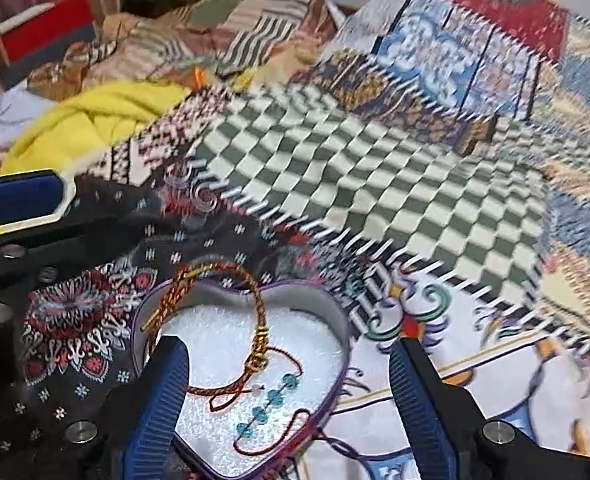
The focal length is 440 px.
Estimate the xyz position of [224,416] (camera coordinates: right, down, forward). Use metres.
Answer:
(-0.030, 0.075, 0.174)

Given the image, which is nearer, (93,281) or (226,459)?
(226,459)

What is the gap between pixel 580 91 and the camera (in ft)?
1.622

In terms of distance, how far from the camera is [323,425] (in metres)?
0.195

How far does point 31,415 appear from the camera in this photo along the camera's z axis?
17.9 centimetres

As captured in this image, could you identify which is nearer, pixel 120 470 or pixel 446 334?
pixel 120 470

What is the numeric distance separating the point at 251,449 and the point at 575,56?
68.3cm

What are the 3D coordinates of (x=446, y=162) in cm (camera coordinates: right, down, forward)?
(11.0, -5.6, 30.0)

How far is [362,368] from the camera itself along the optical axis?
8.40 inches

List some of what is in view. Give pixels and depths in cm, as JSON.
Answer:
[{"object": "heart-shaped purple tin", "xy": [333, 338], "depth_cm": 19.7}, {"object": "patchwork spread", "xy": [441, 168], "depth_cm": 28.8}]

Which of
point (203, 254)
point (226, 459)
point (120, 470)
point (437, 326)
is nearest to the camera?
point (120, 470)

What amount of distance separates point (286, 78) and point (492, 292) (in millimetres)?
418

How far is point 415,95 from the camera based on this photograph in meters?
0.477

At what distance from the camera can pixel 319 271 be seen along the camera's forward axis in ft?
0.812

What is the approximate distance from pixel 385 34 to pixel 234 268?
450 mm

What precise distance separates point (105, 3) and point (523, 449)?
187.9 centimetres

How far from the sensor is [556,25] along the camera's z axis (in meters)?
0.551

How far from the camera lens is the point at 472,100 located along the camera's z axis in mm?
488
